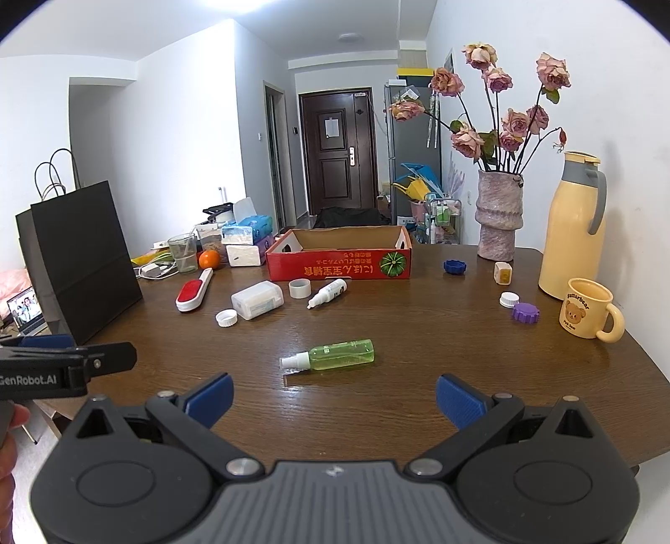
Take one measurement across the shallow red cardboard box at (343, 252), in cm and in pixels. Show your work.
Physical size: about 32.8 cm
Edge pixels: (266, 254), (410, 252)
Apparent size = sqrt((410 - 266)^2 + (254 - 252)^2) = 144 px
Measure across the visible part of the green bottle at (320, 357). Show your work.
Physical size: about 13.0 cm
Edge pixels: (280, 364), (373, 350)
Apparent size = sqrt((373 - 280)^2 + (364 - 350)^2) = 94 px
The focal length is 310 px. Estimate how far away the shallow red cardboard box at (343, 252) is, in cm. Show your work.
Depth = focal length * physical size / apparent size = 310 * 32.8 / 144 = 70.6 cm
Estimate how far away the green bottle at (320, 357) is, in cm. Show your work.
Depth = focal length * physical size / apparent size = 310 * 13.0 / 94 = 42.9 cm
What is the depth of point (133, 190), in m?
3.104
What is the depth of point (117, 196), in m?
3.177
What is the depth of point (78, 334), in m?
0.505
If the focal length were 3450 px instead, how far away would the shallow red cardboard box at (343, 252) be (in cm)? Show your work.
Depth = focal length * physical size / apparent size = 3450 * 32.8 / 144 = 785.8 cm
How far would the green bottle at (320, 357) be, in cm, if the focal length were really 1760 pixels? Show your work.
Depth = focal length * physical size / apparent size = 1760 * 13.0 / 94 = 243.4 cm
